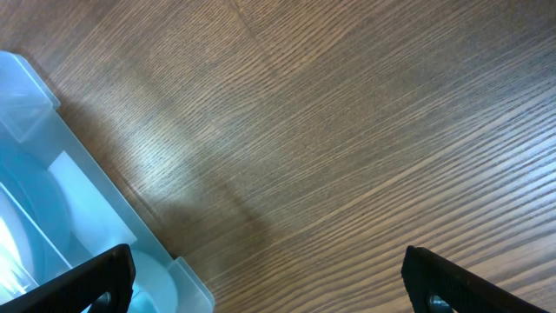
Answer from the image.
pixel [377, 89] distance from lens (centimeters):
22.9
pixel [220, 282] range from camera (centimeters):
30.1
pixel [359, 179] observed depth (centimeters):
24.8
range to pixel [258, 204] (centimeters):
27.2
